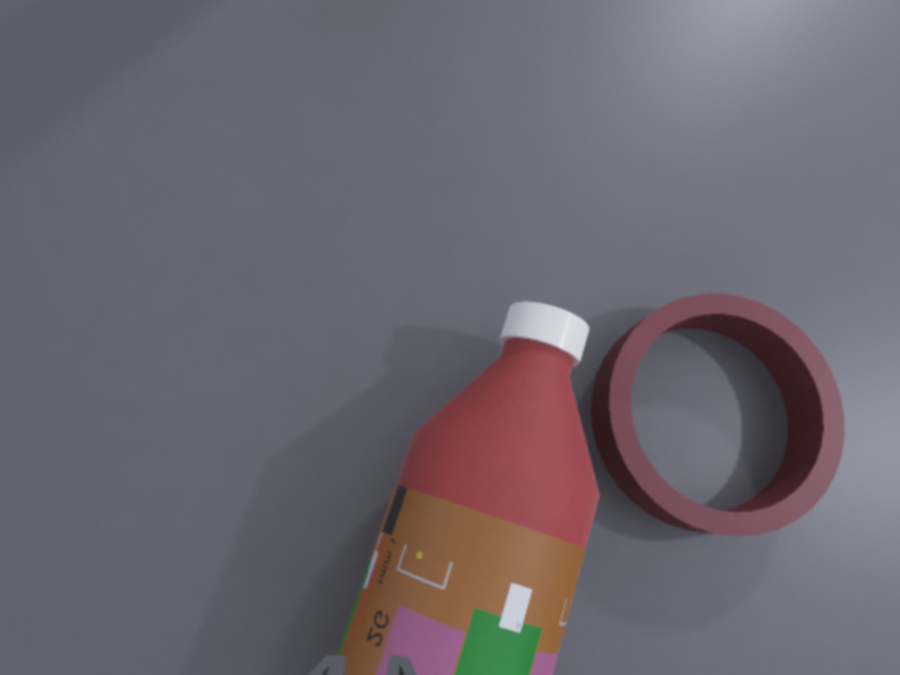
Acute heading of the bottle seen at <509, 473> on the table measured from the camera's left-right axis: 72°
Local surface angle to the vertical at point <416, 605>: 60°
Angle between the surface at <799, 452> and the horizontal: 90°
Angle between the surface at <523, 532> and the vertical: 80°
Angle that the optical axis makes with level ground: 76°
